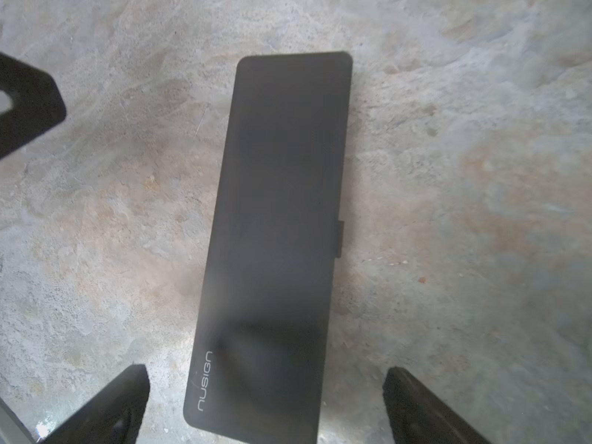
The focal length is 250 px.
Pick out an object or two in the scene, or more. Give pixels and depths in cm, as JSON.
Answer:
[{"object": "loose black case", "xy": [277, 230], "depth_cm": 14.3}]

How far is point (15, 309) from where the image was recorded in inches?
6.80

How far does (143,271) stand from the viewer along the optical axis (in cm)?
16.9

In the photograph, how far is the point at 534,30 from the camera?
0.572 feet

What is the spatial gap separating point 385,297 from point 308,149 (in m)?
0.093

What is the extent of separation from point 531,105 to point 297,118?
0.447 feet

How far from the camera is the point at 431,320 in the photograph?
147 mm

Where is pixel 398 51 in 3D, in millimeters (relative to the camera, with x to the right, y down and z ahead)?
(67, -107, 182)

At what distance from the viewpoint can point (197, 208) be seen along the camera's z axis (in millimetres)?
175

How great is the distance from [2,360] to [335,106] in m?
0.303

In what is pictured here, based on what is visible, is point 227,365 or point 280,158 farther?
point 280,158

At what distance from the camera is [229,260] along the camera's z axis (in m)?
0.143

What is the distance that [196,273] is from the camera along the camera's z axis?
0.165 m

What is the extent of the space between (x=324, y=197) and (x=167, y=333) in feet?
0.438

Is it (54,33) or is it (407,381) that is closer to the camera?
(407,381)

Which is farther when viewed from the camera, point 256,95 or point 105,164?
point 105,164

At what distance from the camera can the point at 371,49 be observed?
0.606 ft

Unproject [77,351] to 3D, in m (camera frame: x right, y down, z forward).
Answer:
(-0.161, 0.089, 0.161)
